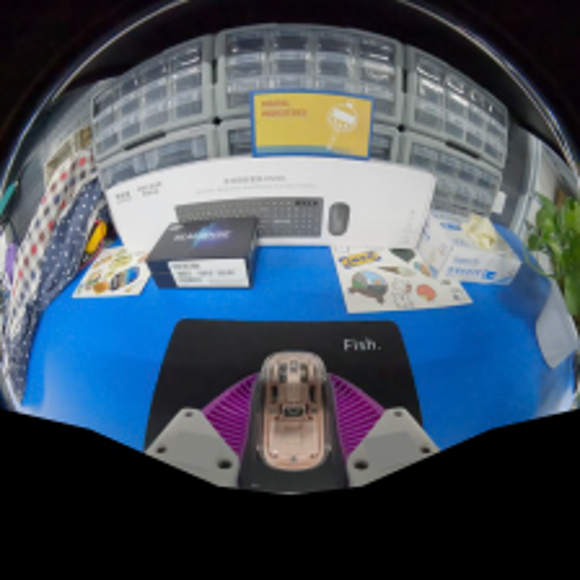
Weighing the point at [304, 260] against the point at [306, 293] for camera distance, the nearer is the point at [306, 293].
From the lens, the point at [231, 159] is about 0.263 m away.
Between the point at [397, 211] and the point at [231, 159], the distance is 0.252 m.
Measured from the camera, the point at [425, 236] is 0.318 m away.
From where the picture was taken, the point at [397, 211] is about 0.303 m away.
